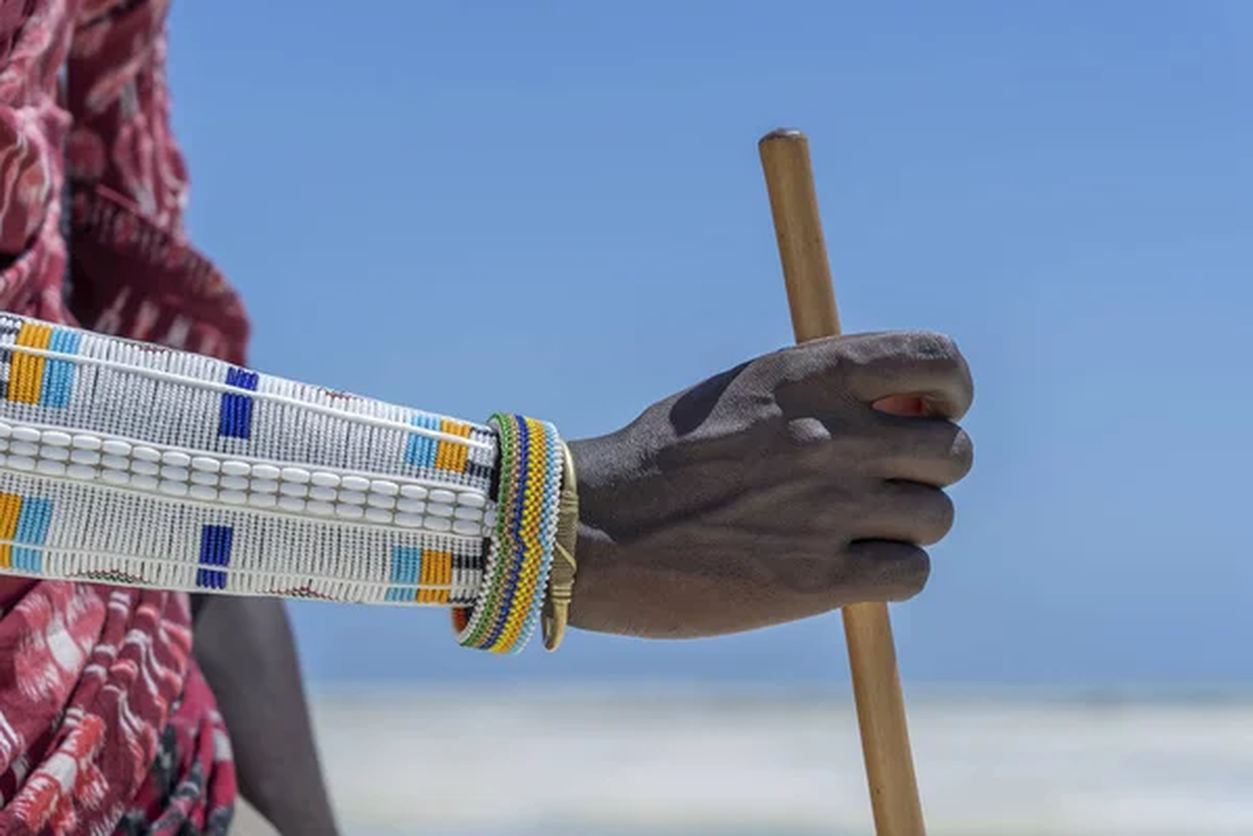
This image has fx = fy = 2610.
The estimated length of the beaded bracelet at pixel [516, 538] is 0.070 m.
